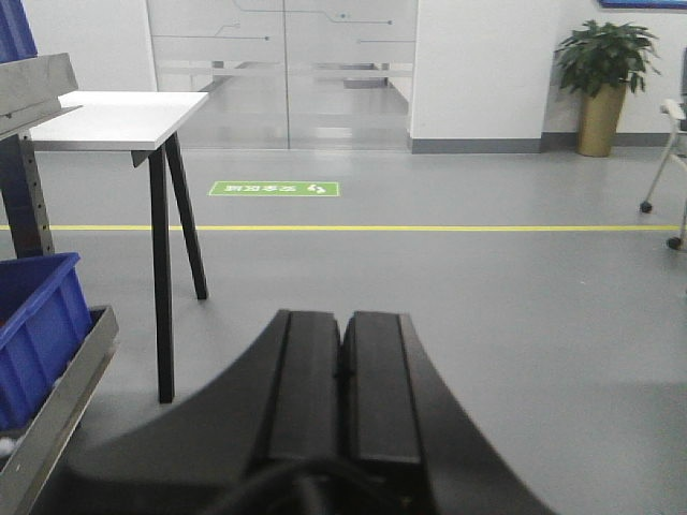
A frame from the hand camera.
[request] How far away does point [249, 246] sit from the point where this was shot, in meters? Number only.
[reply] 2.35
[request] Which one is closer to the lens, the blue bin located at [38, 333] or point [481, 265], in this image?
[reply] blue bin located at [38, 333]
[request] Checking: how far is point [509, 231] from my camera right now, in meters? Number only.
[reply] 2.58
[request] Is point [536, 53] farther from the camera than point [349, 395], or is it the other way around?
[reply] point [536, 53]
